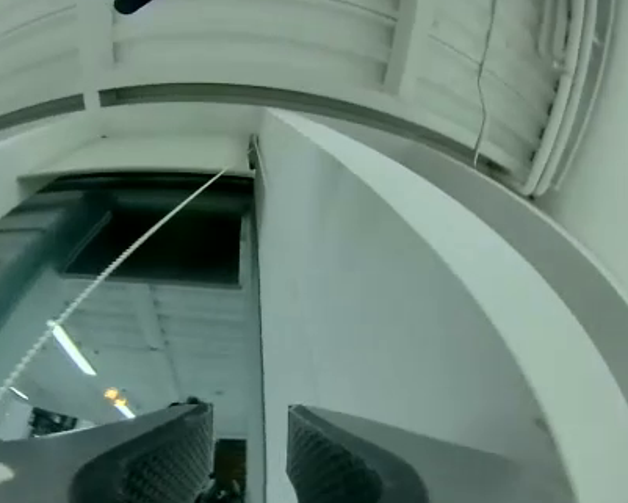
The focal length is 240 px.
camera-to-pixel (339, 137) distance:
348 mm
lens-to-pixel (256, 126) distance:
1074 mm
depth reading for pixel (60, 195):
813 mm
pixel (365, 332) observed depth:
125 mm
Euclidean distance pixel (60, 195) to pixel (44, 251):
541 mm
